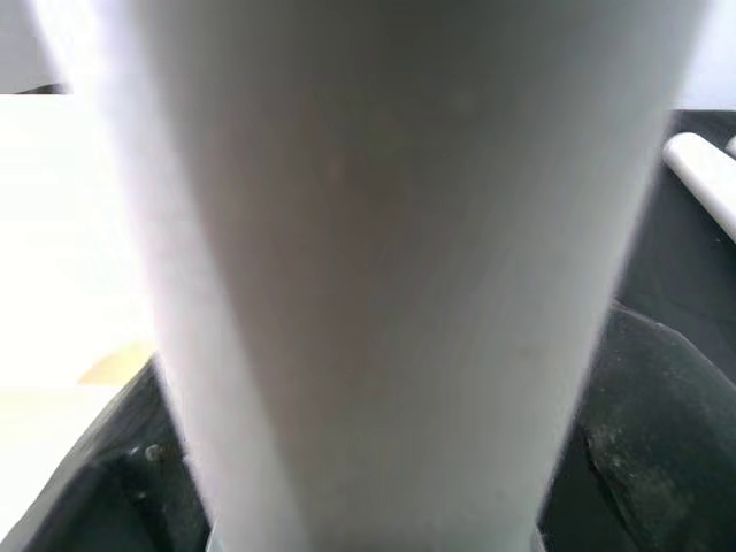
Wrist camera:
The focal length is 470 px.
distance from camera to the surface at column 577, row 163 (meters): 0.047
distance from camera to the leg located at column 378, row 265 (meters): 0.049
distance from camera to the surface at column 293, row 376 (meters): 0.056
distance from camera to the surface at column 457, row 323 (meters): 0.051
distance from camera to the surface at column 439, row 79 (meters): 0.042
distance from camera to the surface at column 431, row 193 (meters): 0.045
